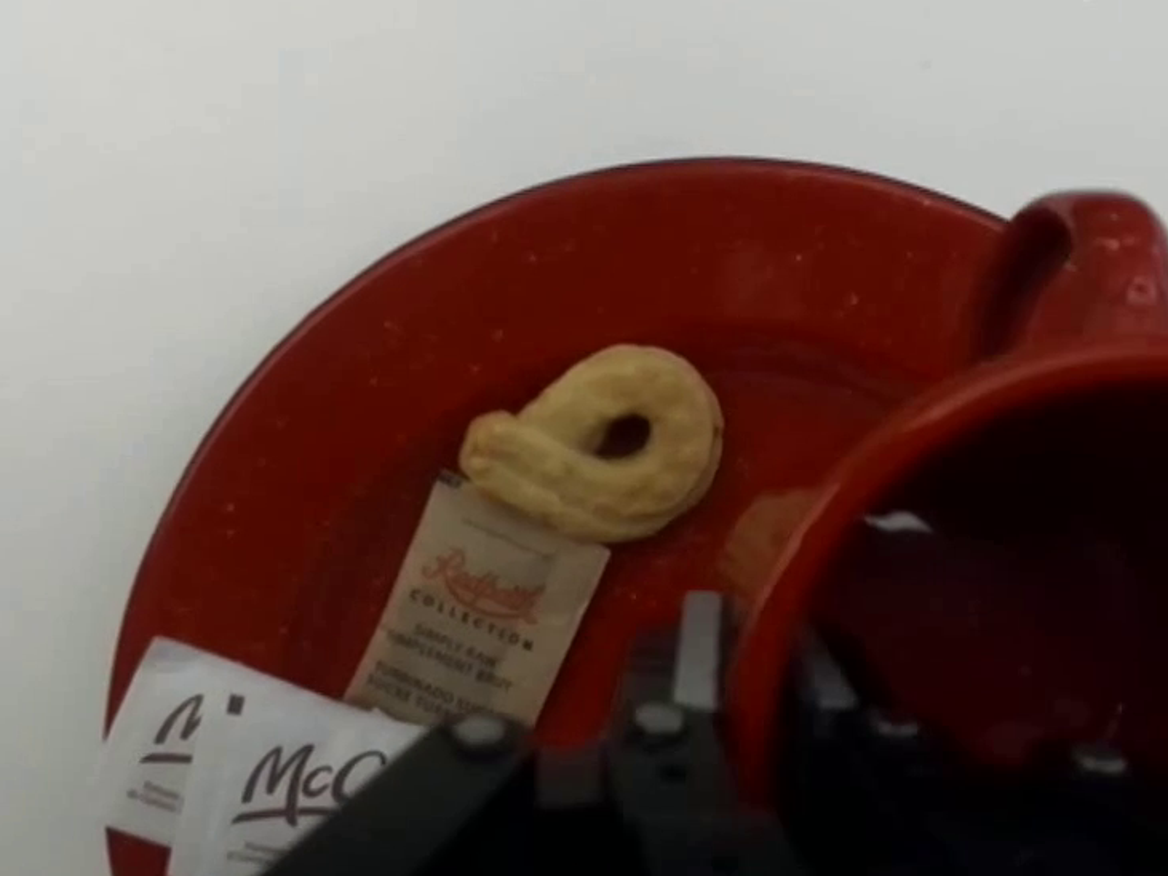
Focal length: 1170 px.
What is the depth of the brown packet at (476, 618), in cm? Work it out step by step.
Actual size ≈ 4.2 cm
Edges: (395, 583), (565, 657)
Size in the image = sqrt((565 - 395)^2 + (657 - 583)^2) = 185 px
Depth = focal length * actual size / size in the image = 1170 * 4.2 / 185 = 26.6 cm
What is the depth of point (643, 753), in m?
0.12
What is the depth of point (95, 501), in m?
0.28
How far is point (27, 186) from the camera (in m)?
0.28
